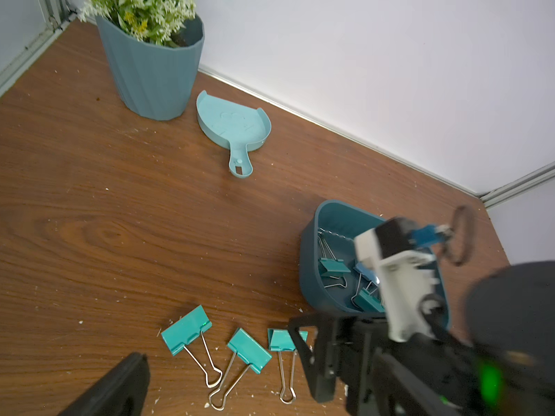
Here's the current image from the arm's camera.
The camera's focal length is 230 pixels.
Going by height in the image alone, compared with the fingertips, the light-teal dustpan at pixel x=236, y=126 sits higher.
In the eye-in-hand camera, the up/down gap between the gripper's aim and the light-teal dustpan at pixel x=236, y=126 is 39 millimetres up.
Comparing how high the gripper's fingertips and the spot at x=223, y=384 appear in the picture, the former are higher.
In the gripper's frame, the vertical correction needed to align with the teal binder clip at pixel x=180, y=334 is 135 millimetres down.
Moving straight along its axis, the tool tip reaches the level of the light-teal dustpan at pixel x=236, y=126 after 411 millimetres.
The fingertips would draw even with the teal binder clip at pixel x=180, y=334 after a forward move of 118 millimetres.
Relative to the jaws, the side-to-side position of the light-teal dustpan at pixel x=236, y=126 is 37 millimetres to the left.
